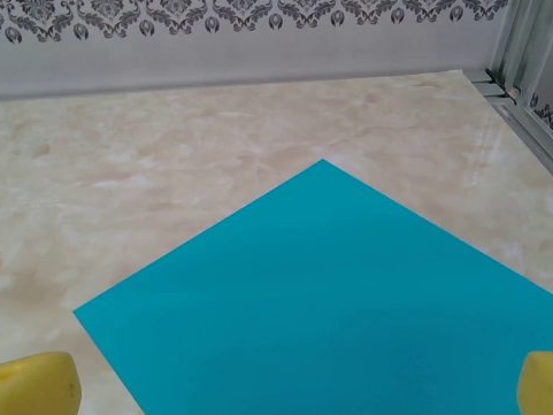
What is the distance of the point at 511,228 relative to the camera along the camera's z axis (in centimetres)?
27.9

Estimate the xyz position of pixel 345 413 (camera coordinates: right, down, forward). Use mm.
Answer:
(30, 90, 197)

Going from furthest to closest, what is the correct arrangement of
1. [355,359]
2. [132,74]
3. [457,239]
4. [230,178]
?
1. [132,74]
2. [230,178]
3. [457,239]
4. [355,359]

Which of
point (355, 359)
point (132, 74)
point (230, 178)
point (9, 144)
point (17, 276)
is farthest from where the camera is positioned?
point (132, 74)

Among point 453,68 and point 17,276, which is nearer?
point 17,276

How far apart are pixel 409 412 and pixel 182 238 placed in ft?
0.514

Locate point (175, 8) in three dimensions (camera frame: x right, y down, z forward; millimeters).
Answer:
(-90, -176, 402)

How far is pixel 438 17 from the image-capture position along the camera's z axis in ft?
1.412

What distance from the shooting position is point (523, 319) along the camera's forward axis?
0.754ft

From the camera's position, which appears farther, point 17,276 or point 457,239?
point 457,239

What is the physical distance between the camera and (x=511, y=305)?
237 millimetres

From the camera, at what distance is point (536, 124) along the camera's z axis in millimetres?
424

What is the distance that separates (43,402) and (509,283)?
0.238 meters

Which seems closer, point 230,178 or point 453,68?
point 230,178

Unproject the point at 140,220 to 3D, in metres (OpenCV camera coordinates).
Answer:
(-0.084, 0.008, 0.287)

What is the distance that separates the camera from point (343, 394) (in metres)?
0.203

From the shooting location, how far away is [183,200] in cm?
30.1

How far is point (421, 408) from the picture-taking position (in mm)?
197

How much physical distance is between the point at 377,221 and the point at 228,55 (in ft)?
0.794

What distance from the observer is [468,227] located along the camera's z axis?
28.0 cm

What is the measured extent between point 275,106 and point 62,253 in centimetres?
20.8

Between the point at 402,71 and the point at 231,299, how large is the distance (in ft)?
1.082

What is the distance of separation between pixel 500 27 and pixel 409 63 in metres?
0.097
